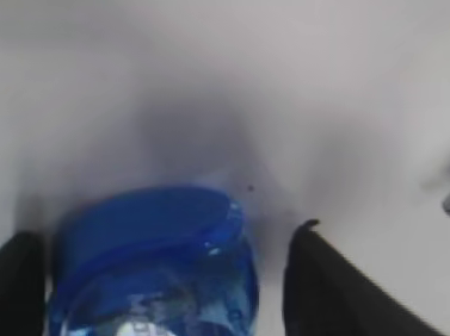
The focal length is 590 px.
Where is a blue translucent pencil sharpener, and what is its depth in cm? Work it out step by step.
Position in the image: (154, 303)
Edges: (55, 288), (257, 288)
Apparent size = 257 - 55 = 202 px
Actual size ≈ 3.6 cm
Depth = focal length × actual size / apparent size = 590 × 3.6 / 202 = 10.5 cm
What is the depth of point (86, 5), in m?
0.098
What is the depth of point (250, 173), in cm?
11.5
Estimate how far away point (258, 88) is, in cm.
10.7
